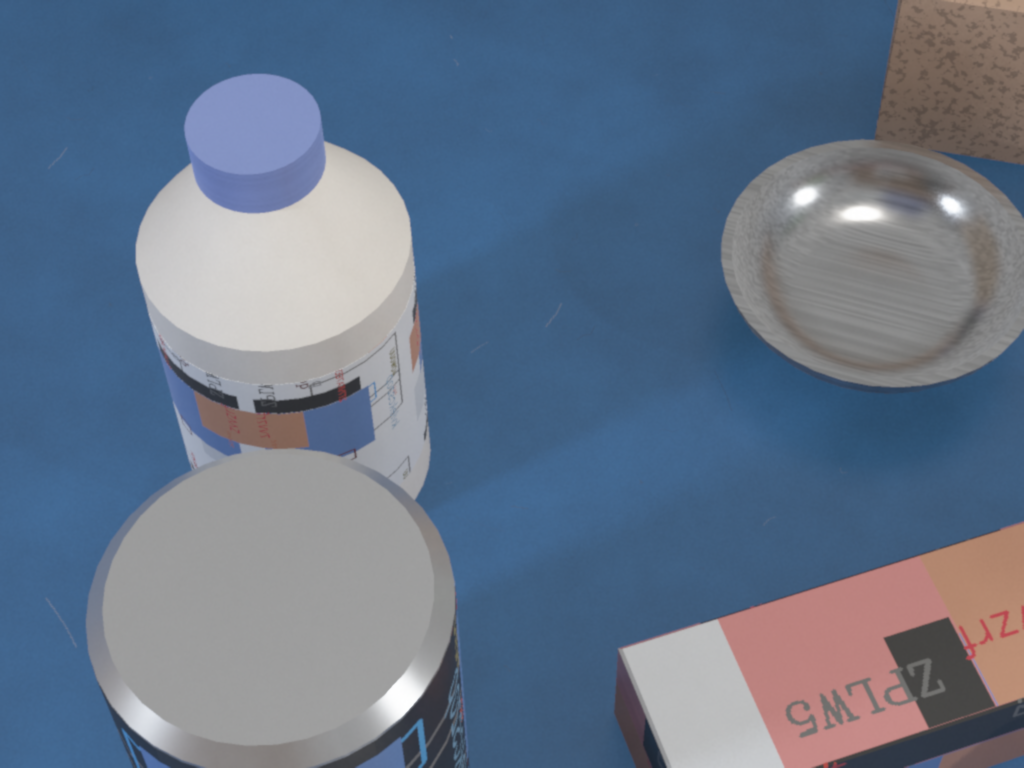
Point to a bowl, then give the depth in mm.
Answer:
(877, 265), 571 mm

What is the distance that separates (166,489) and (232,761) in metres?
0.063

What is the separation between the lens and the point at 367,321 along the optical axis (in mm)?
453

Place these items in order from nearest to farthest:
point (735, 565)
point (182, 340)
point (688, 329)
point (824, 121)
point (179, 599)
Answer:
point (179, 599), point (182, 340), point (735, 565), point (688, 329), point (824, 121)

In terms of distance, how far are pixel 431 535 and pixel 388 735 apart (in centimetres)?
4.3

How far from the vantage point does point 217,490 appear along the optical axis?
40.4 centimetres

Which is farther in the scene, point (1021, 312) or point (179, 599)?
point (1021, 312)

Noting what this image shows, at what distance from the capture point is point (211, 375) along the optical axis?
0.460 metres

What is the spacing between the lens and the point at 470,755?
0.488 m

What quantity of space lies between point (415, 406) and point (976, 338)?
0.163 meters

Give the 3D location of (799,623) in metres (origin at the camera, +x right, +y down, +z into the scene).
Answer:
(0.068, 0.057, 0.467)

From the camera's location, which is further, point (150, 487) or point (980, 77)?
point (980, 77)

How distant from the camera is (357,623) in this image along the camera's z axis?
386 mm

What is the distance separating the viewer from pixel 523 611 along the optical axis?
1.678ft

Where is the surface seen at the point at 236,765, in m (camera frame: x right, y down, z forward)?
(-0.052, 0.072, 0.372)

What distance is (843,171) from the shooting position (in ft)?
1.892

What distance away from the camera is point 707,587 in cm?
51.5

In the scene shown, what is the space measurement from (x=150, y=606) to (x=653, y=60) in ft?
0.991
